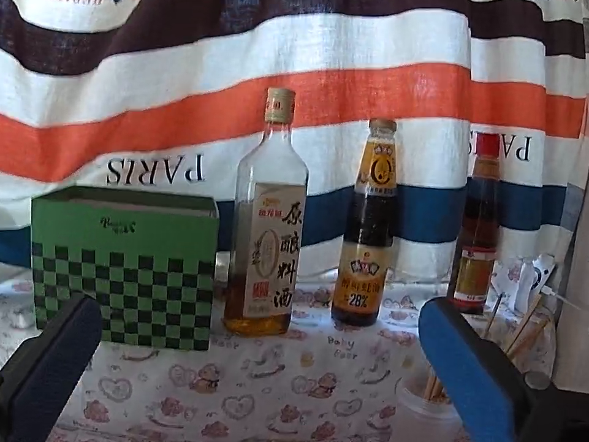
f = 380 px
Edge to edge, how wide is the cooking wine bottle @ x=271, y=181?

0.069 metres.

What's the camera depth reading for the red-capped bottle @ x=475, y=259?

0.448 metres.

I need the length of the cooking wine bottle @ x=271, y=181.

0.260 metres.

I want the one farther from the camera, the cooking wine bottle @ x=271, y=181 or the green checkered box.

The cooking wine bottle.

